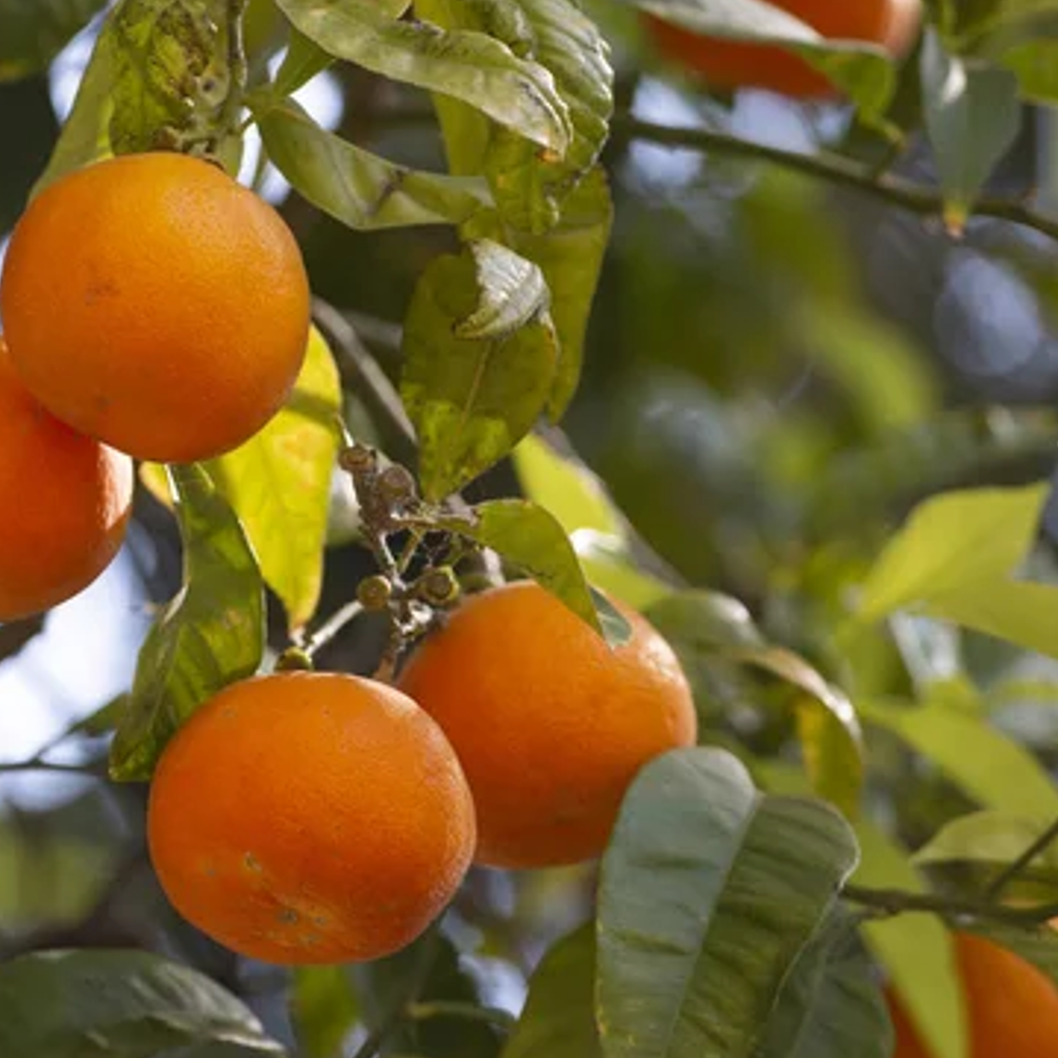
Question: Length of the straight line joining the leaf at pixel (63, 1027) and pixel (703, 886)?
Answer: about 6.7 inches

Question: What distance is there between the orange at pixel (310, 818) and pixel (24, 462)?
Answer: about 4.2 inches

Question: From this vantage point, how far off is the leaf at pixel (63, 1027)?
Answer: about 31.9 inches

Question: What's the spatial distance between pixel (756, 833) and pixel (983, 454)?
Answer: about 18.4 inches

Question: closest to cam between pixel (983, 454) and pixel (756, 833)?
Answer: pixel (756, 833)

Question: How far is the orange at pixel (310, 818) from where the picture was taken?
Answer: about 28.0 inches

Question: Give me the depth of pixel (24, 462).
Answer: about 29.4 inches

